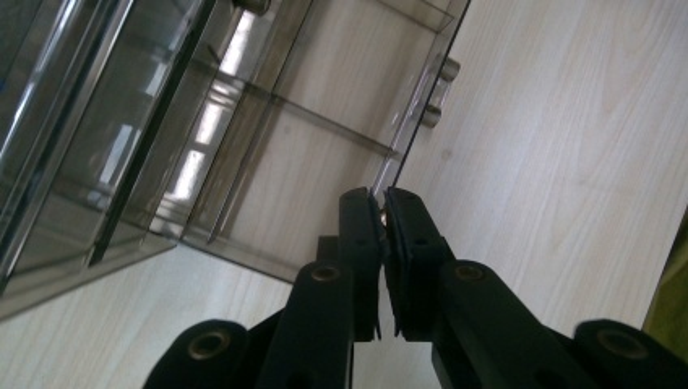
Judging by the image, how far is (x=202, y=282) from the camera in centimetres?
17.2

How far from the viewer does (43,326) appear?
0.16 metres

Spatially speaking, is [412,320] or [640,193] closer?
[412,320]

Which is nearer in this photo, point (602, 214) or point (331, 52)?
point (331, 52)

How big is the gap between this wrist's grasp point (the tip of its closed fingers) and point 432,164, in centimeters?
8.7

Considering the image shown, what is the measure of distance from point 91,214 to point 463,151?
0.17 meters

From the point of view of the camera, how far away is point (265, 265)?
17.6cm

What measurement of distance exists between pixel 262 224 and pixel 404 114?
3.67 inches

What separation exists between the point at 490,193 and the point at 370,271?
0.14m

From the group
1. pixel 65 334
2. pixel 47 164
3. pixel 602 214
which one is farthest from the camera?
pixel 602 214

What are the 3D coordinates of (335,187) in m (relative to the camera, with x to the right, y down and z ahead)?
(-0.004, -0.003, 0.181)

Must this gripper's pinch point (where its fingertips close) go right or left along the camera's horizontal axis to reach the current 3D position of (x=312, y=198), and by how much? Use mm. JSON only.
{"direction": "left", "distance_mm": 26}

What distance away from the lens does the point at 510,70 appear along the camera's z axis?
0.19 metres

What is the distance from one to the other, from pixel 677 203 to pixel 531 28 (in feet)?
0.45

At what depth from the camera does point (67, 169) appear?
7.7 cm

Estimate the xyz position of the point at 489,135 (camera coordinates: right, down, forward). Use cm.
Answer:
(8.0, -3.2, 19.1)

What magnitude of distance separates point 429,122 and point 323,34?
0.07 m

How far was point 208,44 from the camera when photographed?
12.3 centimetres

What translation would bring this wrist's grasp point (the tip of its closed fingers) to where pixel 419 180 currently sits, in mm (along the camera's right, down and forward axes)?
(30, -14, 74)

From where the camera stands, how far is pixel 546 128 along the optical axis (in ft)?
0.64

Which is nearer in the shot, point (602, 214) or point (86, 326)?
point (86, 326)

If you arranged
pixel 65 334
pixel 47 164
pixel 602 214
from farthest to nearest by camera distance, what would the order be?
pixel 602 214
pixel 65 334
pixel 47 164

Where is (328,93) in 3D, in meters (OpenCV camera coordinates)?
(-0.007, -0.052, 0.180)

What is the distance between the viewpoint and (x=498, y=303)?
0.205 ft

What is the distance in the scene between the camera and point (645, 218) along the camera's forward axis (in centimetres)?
20.5

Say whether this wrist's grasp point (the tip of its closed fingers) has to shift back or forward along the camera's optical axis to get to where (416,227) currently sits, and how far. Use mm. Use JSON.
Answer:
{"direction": "back", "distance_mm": 27}

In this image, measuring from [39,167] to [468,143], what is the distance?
17.7cm
